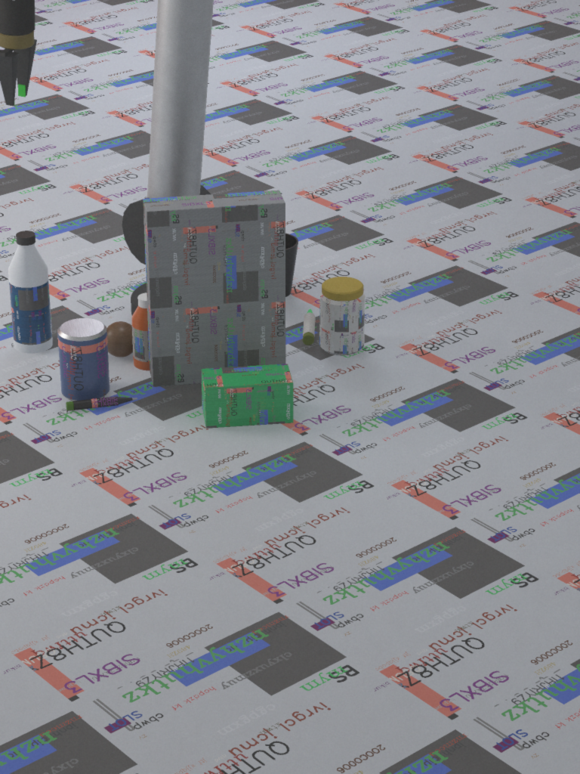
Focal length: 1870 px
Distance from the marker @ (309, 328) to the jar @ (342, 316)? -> 0.10 meters
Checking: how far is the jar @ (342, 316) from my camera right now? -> 2.94 meters
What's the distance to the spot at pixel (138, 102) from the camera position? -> 4.09 meters
